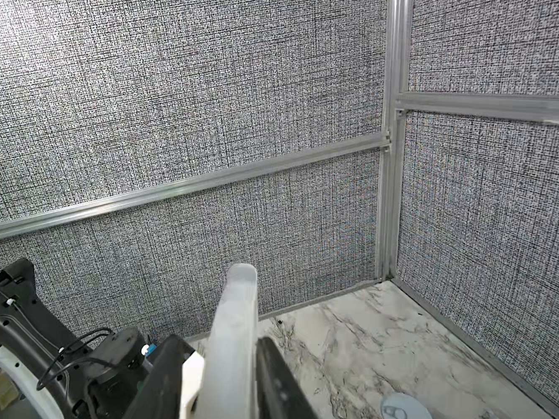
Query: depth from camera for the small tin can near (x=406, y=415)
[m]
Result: 0.53
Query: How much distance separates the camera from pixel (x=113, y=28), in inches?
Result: 19
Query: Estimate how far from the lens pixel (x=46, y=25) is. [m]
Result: 0.44
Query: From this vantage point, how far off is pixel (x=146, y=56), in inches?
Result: 21
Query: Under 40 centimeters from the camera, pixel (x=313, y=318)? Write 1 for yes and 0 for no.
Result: 0
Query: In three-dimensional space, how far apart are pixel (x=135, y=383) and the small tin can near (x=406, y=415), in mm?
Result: 467
